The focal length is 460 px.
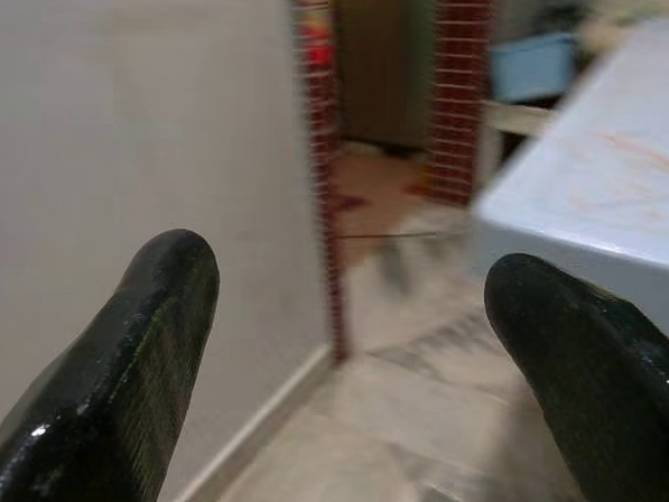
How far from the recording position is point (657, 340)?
0.067 meters

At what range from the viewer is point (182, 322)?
0.078 m

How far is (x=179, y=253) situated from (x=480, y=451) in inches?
38.95

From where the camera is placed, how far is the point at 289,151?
0.872 m

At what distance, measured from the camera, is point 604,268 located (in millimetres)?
240

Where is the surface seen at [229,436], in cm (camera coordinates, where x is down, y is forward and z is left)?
(37.5, 92.5, 21.3)

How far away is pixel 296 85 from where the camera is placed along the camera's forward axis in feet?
2.784

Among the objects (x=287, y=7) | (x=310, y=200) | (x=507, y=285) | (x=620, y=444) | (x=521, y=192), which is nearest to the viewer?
(x=620, y=444)

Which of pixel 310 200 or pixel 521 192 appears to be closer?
pixel 521 192

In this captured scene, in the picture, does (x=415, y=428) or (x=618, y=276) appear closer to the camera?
(x=618, y=276)

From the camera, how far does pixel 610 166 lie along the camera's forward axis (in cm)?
31.3

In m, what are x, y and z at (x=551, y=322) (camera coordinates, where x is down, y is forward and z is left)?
(0.013, 0.082, -0.039)

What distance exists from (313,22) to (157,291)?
32.89 inches

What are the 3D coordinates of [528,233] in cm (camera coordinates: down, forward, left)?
(-1.0, 25.7, -10.8)

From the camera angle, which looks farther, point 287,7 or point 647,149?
point 287,7

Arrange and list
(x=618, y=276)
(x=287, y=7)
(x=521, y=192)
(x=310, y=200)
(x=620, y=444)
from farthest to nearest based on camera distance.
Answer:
(x=310, y=200) > (x=287, y=7) > (x=521, y=192) > (x=618, y=276) > (x=620, y=444)

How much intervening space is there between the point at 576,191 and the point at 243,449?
33.74 inches

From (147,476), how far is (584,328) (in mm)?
71

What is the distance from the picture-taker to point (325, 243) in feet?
3.310

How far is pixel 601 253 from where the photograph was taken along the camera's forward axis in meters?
0.239

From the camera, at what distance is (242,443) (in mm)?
937

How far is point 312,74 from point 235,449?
743mm
